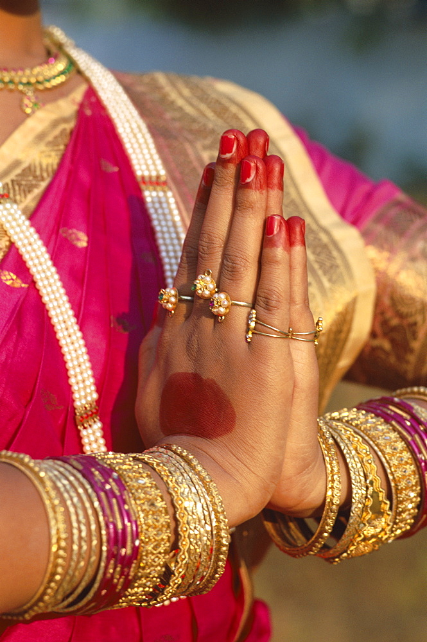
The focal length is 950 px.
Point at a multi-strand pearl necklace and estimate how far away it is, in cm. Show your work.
Position in the image: (135, 153)
Edges: (54, 26), (171, 284)
Size in pixels = √((171 - 54)² + (284 - 26)²) = 283 px
Physical size ≈ 16.3 cm
Depth = focal length · physical size / size in pixels = 950 · 16.3 / 283 = 54.7 cm
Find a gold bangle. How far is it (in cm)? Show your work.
Position in the image: (146, 526)
Edges: (132, 455), (150, 604)
Size in pixels = √((150 - 132)² + (604 - 455)²) = 150 px
Physical size ≈ 6.2 cm
Depth = focal length · physical size / size in pixels = 950 · 6.2 / 150 = 39.3 cm
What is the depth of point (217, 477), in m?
0.412
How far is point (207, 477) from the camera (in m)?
0.404
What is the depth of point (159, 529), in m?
0.390
